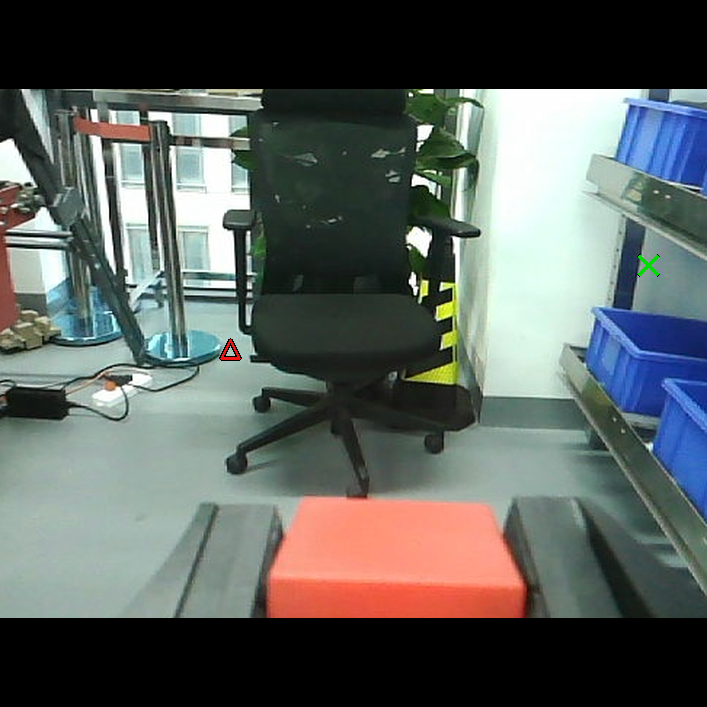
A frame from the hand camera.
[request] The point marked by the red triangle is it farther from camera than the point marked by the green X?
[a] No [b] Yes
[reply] b
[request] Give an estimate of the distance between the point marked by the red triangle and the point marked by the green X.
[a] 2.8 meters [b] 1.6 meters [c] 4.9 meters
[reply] b
